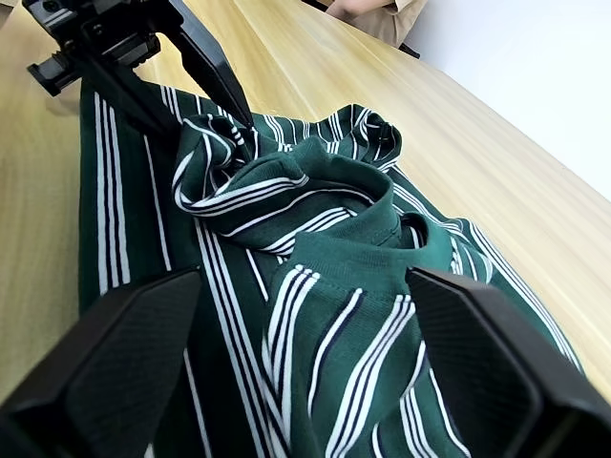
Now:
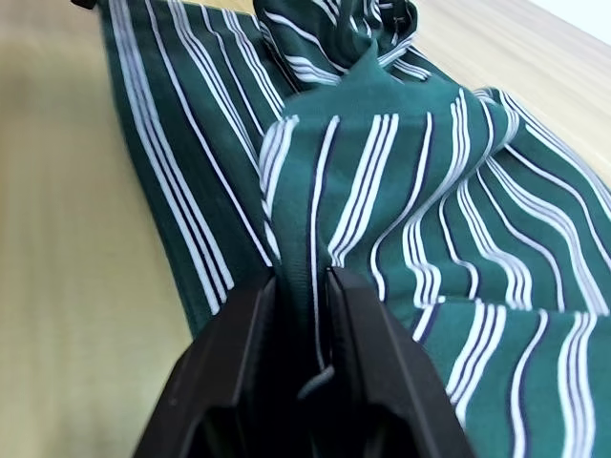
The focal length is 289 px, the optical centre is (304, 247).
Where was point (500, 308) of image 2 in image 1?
out of view
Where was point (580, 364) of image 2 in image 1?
out of view
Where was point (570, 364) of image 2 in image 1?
out of view
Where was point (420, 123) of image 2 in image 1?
moved
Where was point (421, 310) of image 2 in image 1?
out of view
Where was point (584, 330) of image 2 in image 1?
out of view
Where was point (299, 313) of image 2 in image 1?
out of view
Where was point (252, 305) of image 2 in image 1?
on the gripper
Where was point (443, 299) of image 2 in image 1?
out of view
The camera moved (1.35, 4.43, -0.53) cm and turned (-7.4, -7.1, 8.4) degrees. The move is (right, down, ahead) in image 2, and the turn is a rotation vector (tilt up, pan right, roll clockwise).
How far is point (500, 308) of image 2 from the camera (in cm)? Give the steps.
In image 1: out of view, so can't triangulate
Depth by eye ≈ 11.9 cm
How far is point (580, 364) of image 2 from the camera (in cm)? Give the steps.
In image 1: out of view, so can't triangulate
Depth by eye ≈ 11.1 cm
